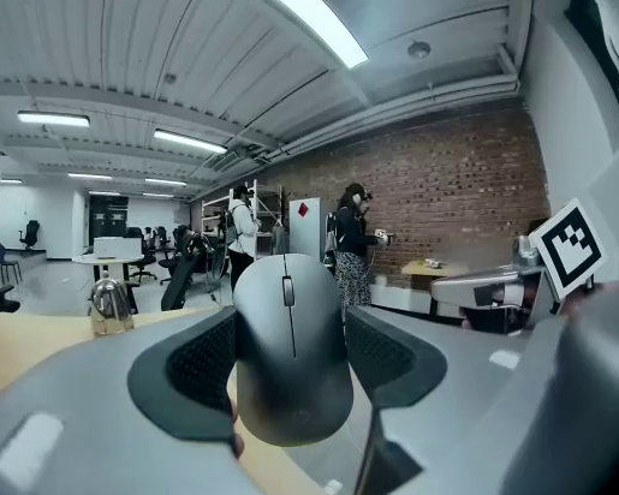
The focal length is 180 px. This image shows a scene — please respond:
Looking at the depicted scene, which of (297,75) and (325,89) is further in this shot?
(325,89)

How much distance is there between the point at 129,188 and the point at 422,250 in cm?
681.1

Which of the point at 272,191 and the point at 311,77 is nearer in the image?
the point at 311,77

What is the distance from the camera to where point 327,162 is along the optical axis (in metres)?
2.715

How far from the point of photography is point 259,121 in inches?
94.84

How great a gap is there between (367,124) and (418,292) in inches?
89.39

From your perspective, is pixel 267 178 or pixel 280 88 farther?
pixel 267 178

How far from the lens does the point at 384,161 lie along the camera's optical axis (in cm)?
218.9

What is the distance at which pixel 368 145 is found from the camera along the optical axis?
2.281 meters

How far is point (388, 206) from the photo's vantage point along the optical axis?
225.6 cm

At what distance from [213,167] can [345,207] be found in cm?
352.9

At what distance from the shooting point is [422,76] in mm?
1392

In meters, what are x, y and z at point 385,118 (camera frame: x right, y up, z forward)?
(0.990, 1.571, 1.852)

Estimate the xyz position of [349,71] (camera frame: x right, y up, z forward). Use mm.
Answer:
(475, 1820, 1373)

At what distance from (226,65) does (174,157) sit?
9.482 feet

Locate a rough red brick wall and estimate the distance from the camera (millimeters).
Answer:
(444, 178), 1782 millimeters

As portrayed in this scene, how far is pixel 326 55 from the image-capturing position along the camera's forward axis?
3.621ft

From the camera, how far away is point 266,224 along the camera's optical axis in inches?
140.46
